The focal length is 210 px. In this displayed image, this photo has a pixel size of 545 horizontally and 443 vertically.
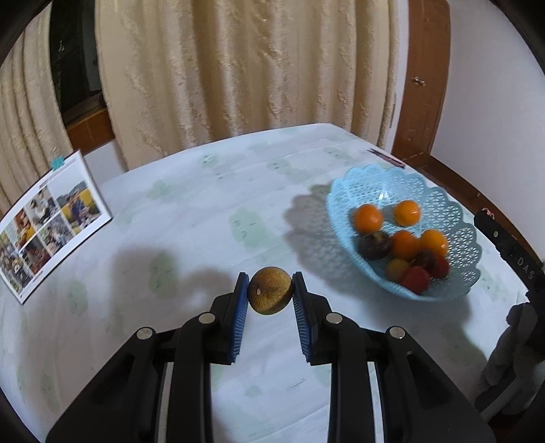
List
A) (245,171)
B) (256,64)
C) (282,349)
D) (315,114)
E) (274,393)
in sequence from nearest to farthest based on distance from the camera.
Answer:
(274,393), (282,349), (245,171), (256,64), (315,114)

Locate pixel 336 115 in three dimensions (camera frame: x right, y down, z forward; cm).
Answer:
(28.4, -47.4, 78.7)

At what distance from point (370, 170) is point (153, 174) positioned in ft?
1.287

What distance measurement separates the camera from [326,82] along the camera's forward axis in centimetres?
65.0

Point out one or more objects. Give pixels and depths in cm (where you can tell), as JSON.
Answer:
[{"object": "photo collage card", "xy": [47, 222]}, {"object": "light blue lattice basket", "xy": [446, 211], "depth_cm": 22.5}, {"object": "round brown fruit", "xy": [270, 290], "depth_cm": 10.7}, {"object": "dark fruit", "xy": [374, 245], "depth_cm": 20.2}]

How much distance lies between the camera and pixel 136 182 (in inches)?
13.88

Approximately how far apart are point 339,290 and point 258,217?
0.143 metres

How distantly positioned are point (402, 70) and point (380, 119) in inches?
23.22

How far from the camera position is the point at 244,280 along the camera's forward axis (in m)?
0.112

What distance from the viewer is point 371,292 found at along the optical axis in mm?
197

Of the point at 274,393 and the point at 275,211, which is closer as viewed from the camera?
the point at 274,393

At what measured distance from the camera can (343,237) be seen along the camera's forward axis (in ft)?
0.685

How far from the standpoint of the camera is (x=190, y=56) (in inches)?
17.50

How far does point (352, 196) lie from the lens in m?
0.268

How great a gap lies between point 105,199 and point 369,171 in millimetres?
477

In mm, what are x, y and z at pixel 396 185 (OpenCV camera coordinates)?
(191, -61, 273)

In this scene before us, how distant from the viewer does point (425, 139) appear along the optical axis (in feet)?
5.111

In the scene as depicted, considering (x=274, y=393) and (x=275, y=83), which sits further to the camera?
(x=275, y=83)
